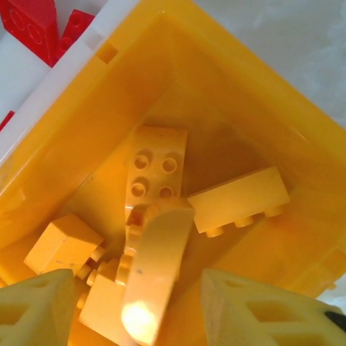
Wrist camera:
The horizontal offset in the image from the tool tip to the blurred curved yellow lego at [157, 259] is 0.009 m to the right.
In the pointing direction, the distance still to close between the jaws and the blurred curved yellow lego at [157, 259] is 0.023 m.
